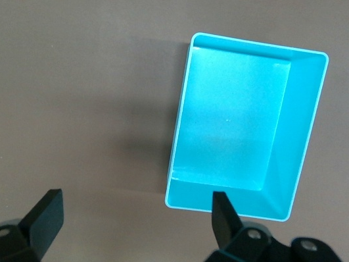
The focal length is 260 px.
1. find the forward offset of the box at 240,124 from the fingertips along the approach axis
In inches, please.
15.0 inches.
2. Please say if the box at 240,124 is on the left or right of the tool.
Right.
